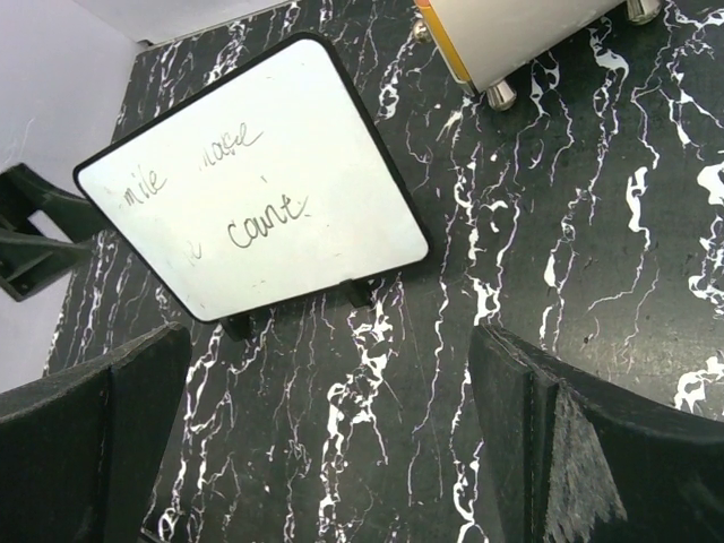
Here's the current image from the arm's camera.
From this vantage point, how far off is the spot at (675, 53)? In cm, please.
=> 39.0 centimetres, roughly.
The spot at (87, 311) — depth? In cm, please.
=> About 74.9 centimetres.
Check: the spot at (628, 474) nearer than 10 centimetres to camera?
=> yes
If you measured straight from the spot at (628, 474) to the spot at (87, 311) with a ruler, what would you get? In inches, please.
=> 32.4 inches
